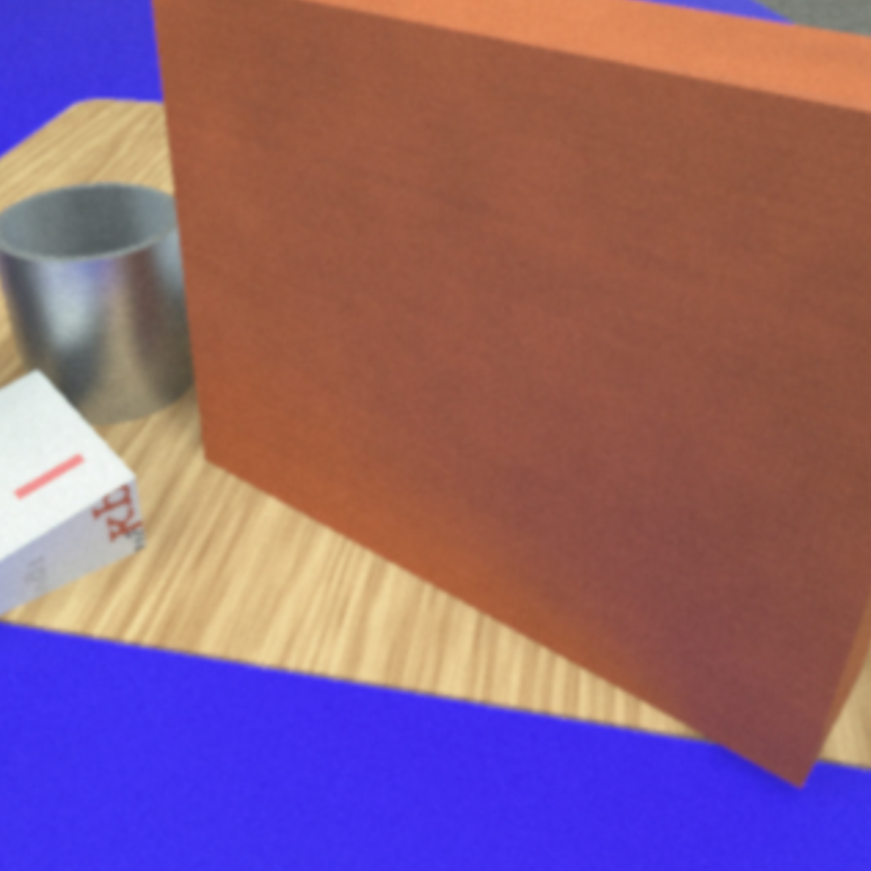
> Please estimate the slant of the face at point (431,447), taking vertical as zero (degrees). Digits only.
0
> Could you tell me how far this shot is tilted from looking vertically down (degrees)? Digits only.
53
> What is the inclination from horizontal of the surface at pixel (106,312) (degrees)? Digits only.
89
